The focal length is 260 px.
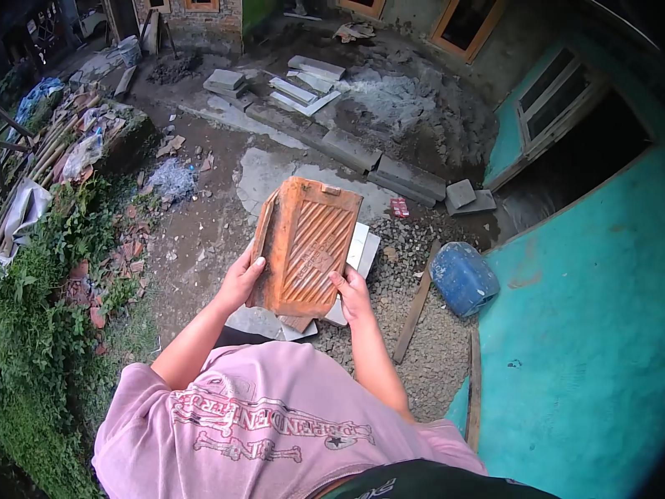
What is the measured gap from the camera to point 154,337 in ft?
4.335

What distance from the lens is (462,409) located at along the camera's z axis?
1120mm

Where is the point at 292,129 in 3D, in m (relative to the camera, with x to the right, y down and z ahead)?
(-0.318, -0.990, 1.931)

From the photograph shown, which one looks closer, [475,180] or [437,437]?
[437,437]

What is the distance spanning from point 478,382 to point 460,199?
1.447 metres

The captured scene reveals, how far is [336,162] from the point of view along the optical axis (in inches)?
76.53

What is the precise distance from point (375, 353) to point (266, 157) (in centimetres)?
175.5

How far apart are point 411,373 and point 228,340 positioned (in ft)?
3.530

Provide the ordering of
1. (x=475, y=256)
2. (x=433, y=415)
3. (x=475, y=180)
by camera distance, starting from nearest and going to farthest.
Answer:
(x=433, y=415) → (x=475, y=256) → (x=475, y=180)

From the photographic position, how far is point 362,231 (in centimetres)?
155.6

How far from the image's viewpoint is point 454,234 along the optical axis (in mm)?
1903

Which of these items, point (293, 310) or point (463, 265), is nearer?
point (293, 310)

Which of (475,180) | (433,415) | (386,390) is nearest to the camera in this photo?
(386,390)

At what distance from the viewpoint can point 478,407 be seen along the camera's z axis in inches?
35.38

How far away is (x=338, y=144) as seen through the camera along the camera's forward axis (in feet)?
6.096

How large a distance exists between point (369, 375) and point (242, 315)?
3.908ft

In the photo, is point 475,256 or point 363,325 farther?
point 475,256

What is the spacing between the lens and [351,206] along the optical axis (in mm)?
542

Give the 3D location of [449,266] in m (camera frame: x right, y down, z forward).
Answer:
(0.696, 0.100, 1.413)

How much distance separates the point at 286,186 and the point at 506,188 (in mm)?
2432

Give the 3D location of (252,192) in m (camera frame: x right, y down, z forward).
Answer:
(-0.579, -0.416, 1.779)

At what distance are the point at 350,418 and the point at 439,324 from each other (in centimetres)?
137.3

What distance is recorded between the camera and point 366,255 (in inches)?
60.76
